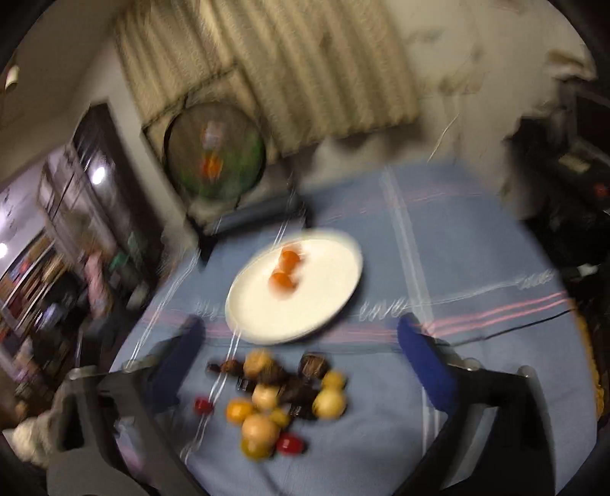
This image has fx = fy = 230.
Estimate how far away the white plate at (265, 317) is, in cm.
39.8
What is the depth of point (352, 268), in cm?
39.0
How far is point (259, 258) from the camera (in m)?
0.502
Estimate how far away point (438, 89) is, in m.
0.771
